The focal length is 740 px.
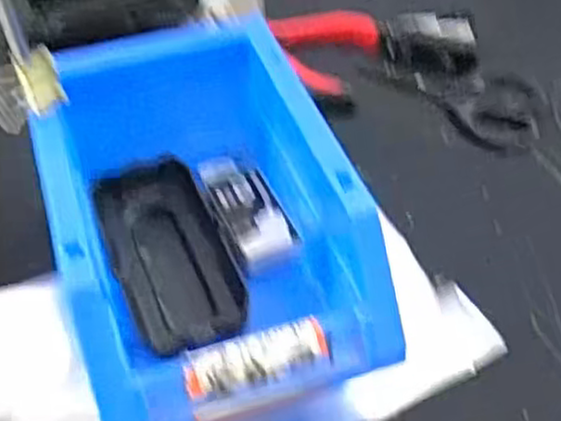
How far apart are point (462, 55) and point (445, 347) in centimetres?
20.5

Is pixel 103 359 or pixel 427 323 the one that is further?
pixel 427 323

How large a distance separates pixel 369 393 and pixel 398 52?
23.7cm

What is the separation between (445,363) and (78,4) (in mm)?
329

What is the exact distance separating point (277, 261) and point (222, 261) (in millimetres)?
27

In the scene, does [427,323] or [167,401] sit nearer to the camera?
[167,401]

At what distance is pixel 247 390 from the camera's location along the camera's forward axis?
0.948 feet

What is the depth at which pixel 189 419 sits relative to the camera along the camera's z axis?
0.925 ft

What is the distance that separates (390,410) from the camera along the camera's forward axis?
13.15 inches

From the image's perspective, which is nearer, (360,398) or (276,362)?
(276,362)

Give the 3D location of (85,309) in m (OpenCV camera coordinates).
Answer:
(-0.073, 0.037, 0.276)

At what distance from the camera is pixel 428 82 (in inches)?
18.54

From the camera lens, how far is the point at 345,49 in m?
0.488

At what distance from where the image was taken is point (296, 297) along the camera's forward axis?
35.0 centimetres

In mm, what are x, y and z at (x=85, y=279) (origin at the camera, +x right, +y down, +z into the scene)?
(-74, 26, 279)

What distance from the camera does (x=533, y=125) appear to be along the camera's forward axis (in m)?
0.444

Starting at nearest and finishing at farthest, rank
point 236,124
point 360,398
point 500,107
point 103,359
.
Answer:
point 103,359 → point 360,398 → point 236,124 → point 500,107

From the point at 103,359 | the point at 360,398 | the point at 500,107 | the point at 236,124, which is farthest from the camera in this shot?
the point at 500,107

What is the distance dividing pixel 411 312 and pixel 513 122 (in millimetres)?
150

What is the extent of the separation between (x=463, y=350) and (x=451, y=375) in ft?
0.046

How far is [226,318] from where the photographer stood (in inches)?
13.30

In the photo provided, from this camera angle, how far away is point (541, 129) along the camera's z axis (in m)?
0.445

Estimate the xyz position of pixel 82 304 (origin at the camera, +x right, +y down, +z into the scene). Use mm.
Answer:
(-74, 35, 276)
